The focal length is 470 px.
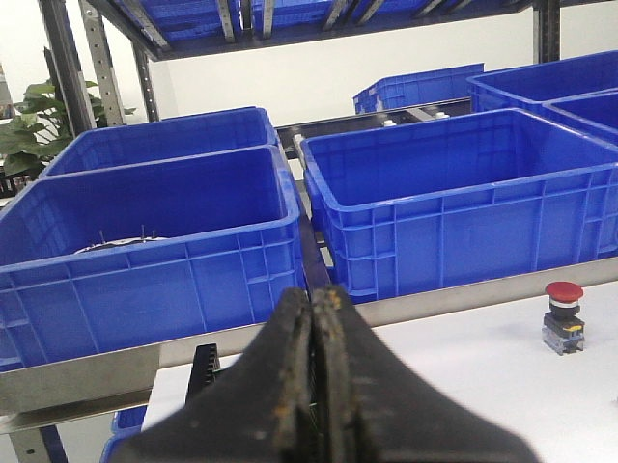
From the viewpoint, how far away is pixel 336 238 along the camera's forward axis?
62.7 cm

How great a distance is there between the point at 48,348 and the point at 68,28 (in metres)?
0.912

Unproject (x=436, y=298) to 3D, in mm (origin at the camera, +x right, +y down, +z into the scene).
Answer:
(174, 118, 652)

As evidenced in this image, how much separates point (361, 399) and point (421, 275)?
1.989 ft

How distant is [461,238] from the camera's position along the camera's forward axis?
25.02 inches

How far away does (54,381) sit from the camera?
60.2cm

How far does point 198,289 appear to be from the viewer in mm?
597

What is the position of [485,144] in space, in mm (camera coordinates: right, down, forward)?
(330, -128, 899)

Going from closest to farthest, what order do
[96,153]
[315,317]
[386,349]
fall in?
[386,349], [315,317], [96,153]

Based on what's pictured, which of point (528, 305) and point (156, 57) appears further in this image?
point (156, 57)

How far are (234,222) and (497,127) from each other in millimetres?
520

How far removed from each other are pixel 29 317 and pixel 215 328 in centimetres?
21.9

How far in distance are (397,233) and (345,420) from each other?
562 mm

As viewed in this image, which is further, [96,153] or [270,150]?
[96,153]

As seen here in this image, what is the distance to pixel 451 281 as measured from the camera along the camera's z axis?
26.13 inches

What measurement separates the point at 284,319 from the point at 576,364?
0.548 meters

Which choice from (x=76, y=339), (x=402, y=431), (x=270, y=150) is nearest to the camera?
(x=402, y=431)

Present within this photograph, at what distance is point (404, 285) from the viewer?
65.3 cm

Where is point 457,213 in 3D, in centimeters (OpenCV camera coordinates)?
(19.0, 0.2, 61.6)

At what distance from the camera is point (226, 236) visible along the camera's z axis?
0.566 m

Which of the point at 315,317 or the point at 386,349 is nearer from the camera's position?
the point at 386,349

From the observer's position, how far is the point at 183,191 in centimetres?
84.3

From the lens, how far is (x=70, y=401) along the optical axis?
2.029 ft
